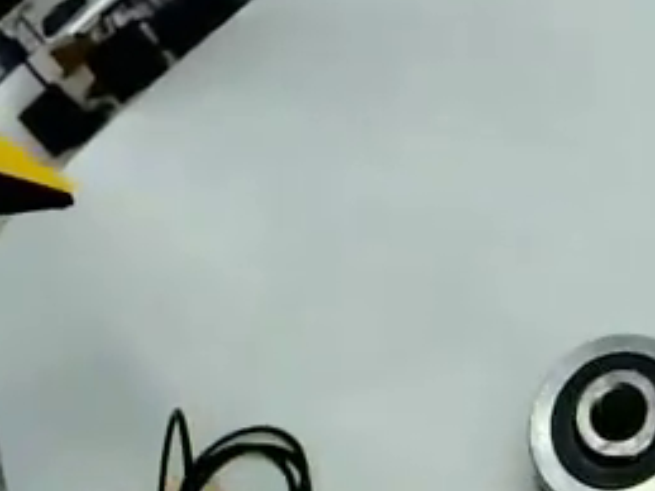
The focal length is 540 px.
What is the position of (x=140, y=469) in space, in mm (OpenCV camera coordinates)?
(-63, 81, 171)

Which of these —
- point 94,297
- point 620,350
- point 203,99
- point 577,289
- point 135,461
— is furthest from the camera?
point 203,99

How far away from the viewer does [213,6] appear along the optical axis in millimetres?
2044

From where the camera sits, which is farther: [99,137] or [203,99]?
[99,137]

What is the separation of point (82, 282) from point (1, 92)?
333.8cm

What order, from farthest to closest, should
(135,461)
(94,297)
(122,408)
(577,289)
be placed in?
1. (94,297)
2. (122,408)
3. (135,461)
4. (577,289)

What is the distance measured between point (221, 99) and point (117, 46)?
2.907 metres

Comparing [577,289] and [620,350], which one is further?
[577,289]

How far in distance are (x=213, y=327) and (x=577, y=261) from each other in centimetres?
13.8

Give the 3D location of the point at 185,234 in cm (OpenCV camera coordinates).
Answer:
(-7.3, -0.6, 27.0)

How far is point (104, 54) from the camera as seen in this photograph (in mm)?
2923

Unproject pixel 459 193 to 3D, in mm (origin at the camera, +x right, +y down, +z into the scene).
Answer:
(50, -19, 197)

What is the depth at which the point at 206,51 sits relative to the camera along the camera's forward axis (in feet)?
1.681

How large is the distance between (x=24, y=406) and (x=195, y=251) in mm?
119

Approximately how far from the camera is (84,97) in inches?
129.25

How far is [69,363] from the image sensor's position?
23.8 cm

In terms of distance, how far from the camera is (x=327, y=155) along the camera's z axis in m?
0.259

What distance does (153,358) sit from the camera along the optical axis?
0.212 m

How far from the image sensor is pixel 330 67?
33.1 cm

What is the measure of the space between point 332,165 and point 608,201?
13.0 cm

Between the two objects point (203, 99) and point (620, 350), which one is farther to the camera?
point (203, 99)

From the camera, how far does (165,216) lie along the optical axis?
0.971 feet

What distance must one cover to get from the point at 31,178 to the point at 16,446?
0.456 ft
